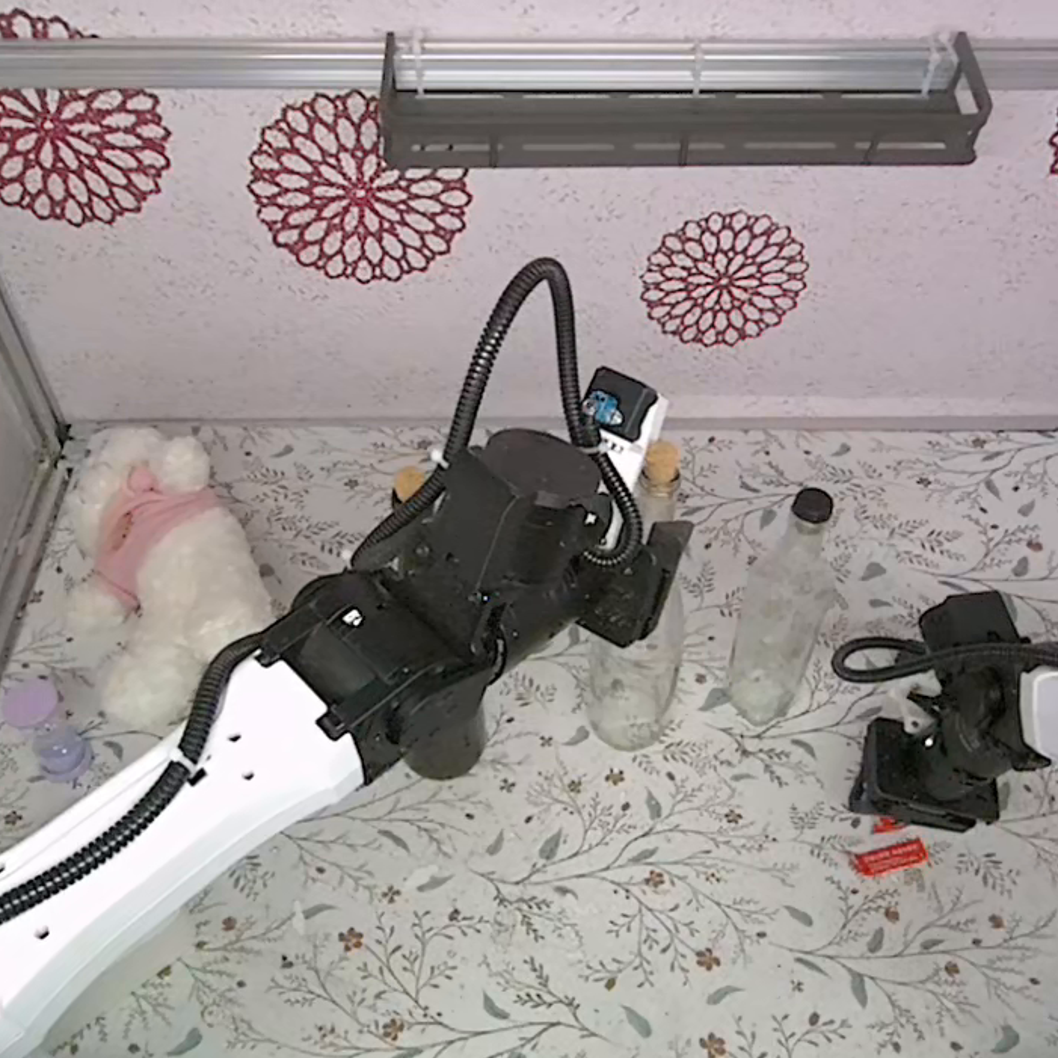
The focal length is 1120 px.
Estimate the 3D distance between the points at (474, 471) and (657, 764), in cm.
55.5
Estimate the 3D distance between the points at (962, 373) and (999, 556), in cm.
23.2
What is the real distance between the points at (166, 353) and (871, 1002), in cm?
92.0
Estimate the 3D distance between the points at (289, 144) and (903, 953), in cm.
86.3
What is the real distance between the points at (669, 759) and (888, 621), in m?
0.268
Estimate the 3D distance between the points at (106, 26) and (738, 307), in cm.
64.7
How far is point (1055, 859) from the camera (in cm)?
92.3
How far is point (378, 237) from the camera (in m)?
1.102
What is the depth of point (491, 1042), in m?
0.835
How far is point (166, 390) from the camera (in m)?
1.241
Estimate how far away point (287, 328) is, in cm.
117.7
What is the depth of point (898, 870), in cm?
91.8
